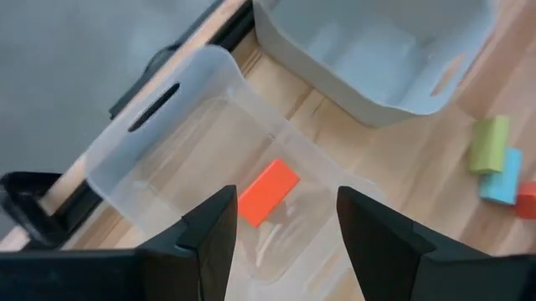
nearer the camera, the red-orange rectangular block at column 260, row 199 or the yellow-green bar at column 490, row 139: The red-orange rectangular block.
the red-orange rectangular block at column 260, row 199 length estimate: 5.9 centimetres.
width of the red-orange rectangular block at column 260, row 199 in scene: 2.9 centimetres.
longest side of the yellow-green bar at column 490, row 139: 6.2 centimetres.
the light blue block at column 497, row 183 observed depth: 29.0 centimetres.
